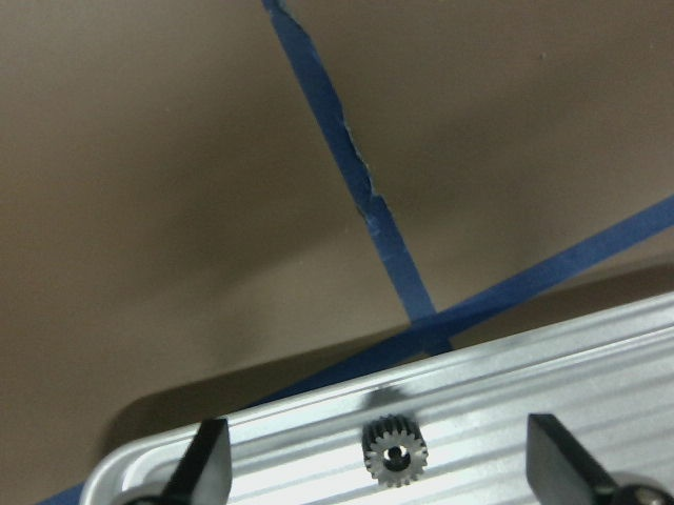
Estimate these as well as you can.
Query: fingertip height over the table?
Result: 17 mm.
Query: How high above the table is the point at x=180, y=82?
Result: 0 mm.
